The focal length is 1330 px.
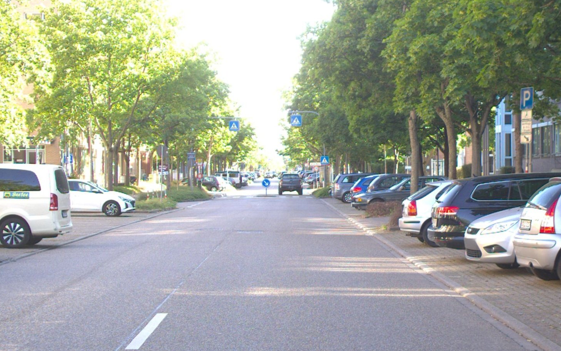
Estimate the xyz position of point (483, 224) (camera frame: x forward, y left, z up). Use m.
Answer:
(20.03, -3.07, -0.73)

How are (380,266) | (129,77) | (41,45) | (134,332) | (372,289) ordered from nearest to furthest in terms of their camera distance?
1. (134,332)
2. (372,289)
3. (380,266)
4. (41,45)
5. (129,77)

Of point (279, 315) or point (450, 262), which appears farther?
point (450, 262)

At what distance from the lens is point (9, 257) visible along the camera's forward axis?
25491mm

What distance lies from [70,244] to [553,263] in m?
14.8

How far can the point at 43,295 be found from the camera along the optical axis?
56.2 feet

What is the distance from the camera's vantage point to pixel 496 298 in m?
16.0

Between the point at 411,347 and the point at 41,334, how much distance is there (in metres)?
3.69

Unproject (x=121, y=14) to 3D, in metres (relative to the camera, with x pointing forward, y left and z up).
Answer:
(58.71, 7.00, 7.05)

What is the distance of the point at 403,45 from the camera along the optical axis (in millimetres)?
32479

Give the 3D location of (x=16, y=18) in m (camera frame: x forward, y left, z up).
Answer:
(53.50, 10.60, 6.24)

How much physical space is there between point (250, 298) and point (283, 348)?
470 cm

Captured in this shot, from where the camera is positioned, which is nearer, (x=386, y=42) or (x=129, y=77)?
(x=386, y=42)

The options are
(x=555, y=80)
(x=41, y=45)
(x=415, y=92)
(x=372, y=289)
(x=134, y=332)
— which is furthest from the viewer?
(x=41, y=45)

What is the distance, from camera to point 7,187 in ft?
96.8

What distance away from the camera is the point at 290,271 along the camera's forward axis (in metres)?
20.4

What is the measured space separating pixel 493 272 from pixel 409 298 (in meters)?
4.05

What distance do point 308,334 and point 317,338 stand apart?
0.25 metres

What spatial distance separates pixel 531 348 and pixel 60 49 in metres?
43.3

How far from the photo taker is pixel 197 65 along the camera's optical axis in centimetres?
5703

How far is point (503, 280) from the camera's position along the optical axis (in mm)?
18437

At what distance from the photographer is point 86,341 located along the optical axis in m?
12.2

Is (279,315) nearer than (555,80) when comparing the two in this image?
Yes
